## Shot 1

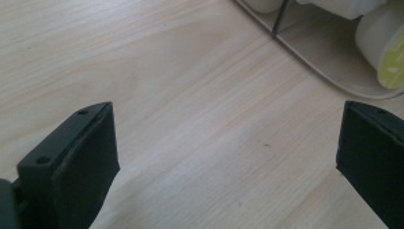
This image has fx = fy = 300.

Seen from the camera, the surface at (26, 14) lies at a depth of 16.9cm.
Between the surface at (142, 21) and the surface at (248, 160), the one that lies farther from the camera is the surface at (142, 21).
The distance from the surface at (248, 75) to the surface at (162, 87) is 4.8cm.
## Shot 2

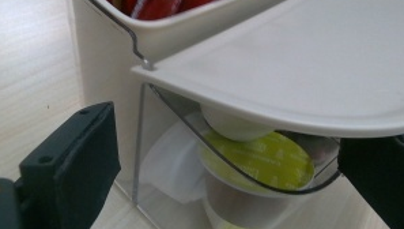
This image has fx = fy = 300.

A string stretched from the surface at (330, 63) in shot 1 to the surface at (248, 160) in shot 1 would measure 7.9cm.
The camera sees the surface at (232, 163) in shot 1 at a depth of 13.7cm.
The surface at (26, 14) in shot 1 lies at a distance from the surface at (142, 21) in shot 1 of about 6.8cm.
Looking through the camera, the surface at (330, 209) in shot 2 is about 23.3cm away.
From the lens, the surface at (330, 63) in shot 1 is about 17.0cm away.
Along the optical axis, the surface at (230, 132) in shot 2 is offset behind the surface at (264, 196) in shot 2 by 2.1cm.
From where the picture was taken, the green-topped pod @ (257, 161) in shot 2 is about 13.3cm away.
